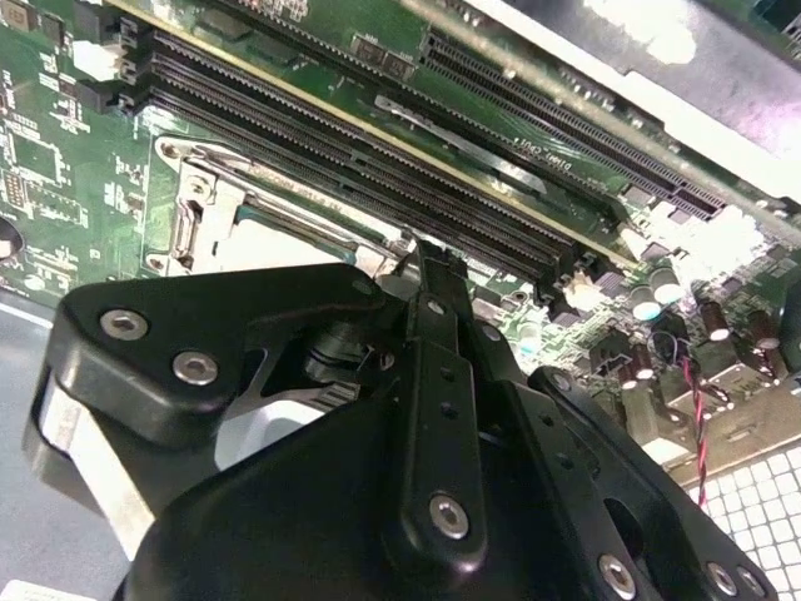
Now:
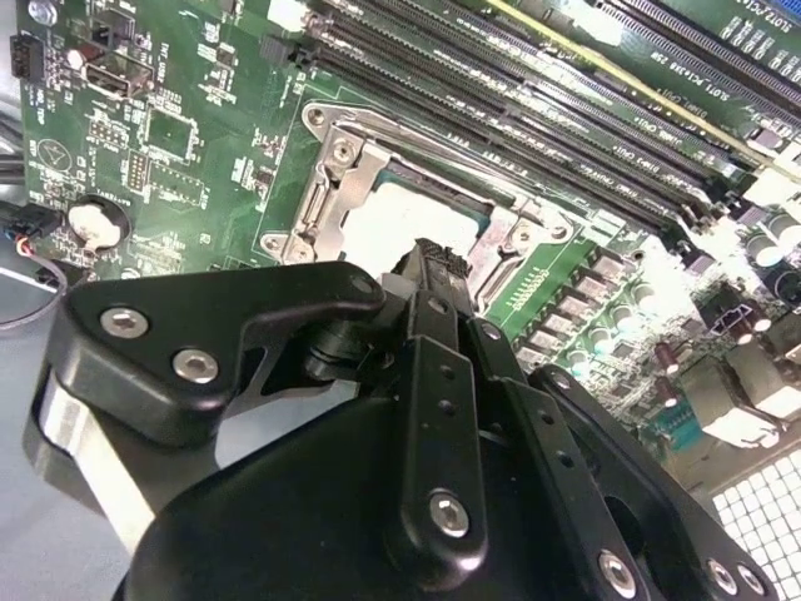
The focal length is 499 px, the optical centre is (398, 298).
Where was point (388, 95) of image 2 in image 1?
[232, 136]
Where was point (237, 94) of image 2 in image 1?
[89, 124]
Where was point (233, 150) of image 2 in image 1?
[100, 176]
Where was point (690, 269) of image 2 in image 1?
[554, 323]
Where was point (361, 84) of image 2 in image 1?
[202, 124]
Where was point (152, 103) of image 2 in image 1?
[10, 127]
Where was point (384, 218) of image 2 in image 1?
[252, 251]
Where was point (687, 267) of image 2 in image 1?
[552, 320]
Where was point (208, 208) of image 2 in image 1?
[90, 227]
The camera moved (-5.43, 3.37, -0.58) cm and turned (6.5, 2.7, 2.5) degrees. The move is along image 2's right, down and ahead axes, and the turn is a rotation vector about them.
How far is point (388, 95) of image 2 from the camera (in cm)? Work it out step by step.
In image 1: (232, 136)
Lens distortion: small
With the camera's turn undone = (232, 136) rotated by (-6.5, -2.7, -2.5) degrees = (205, 202)
Disparity in x = 205 - 388 = -183 px
Pixels from centre = 205 - 398 = -193 px
Depth = (focal length * move right - pixels from centre * move ahead) / disparity = (499 * (-5.43) - (-193) * (-0.58)) / (-183) = (-2709.57 - 111.94) / (-183) = -2821.51 / (-183) = 15.4 cm
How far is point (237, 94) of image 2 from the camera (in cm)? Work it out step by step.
In image 1: (89, 124)
Lens distortion: small
With the camera's turn undone = (89, 124) rotated by (-6.5, -2.7, -2.5) degrees = (60, 195)
Disparity in x = 60 - 237 = -177 px
Pixels from centre = 60 - 398 = -338 px
Depth = (focal length * move right - pixels from centre * move ahead) / disparity = (499 * (-5.43) - (-338) * (-0.58)) / (-177) = (-2709.57 - 196.04) / (-177) = -2905.61 / (-177) = 16.4 cm
